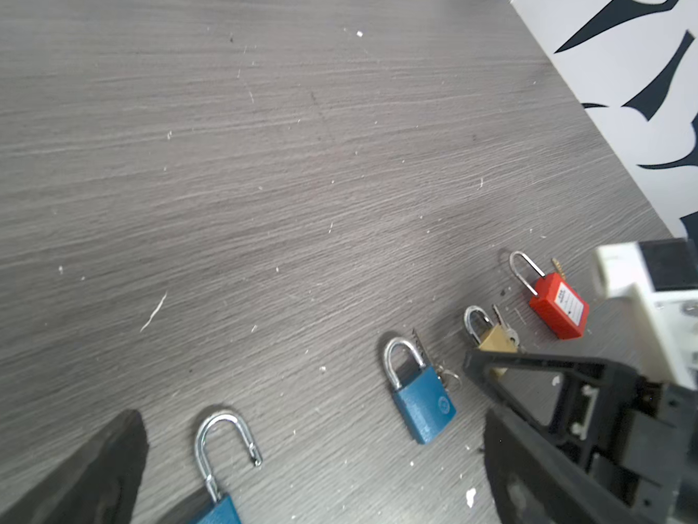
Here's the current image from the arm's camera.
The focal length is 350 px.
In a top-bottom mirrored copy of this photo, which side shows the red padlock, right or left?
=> right
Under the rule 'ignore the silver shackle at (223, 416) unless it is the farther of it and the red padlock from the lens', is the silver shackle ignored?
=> yes
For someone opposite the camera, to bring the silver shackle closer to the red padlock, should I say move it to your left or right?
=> left
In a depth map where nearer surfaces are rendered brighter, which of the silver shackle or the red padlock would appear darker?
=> the red padlock
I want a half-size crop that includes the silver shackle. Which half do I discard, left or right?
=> right
